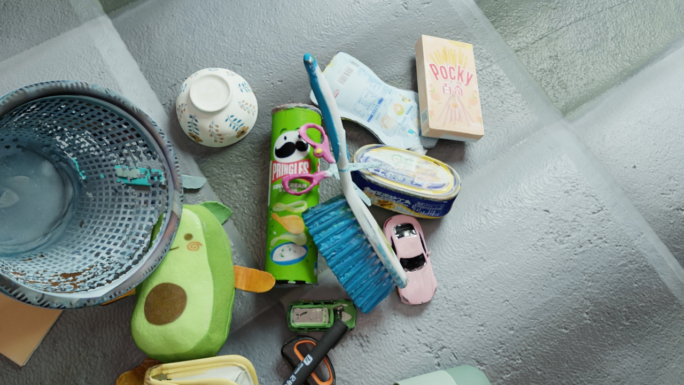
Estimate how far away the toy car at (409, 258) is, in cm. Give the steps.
Edges: (399, 214), (421, 304)
Real size: about 12.4 cm
Size in the image = sqrt((421 - 399)^2 + (304 - 214)^2) = 93 px
Focal length: about 490 px
Depth = focal length * real size / size in the image = 490 * 12.4 / 93 = 65.3 cm
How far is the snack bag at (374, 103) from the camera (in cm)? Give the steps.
Edges: (324, 75), (437, 139)
Real size: about 18.7 cm
Size in the image = sqrt((437 - 324)^2 + (139 - 75)^2) = 130 px
Depth = focal length * real size / size in the image = 490 * 18.7 / 130 = 70.5 cm
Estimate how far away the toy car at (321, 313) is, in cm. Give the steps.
Edges: (286, 317), (356, 314)
Real size: about 9.0 cm
Size in the image = sqrt((356 - 286)^2 + (317 - 314)^2) = 70 px
Depth = focal length * real size / size in the image = 490 * 9.0 / 70 = 63.0 cm
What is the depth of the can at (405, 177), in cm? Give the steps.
Edges: (351, 159), (460, 190)
Real size: about 15.2 cm
Size in the image = sqrt((460 - 351)^2 + (190 - 159)^2) = 113 px
Depth = focal length * real size / size in the image = 490 * 15.2 / 113 = 65.9 cm
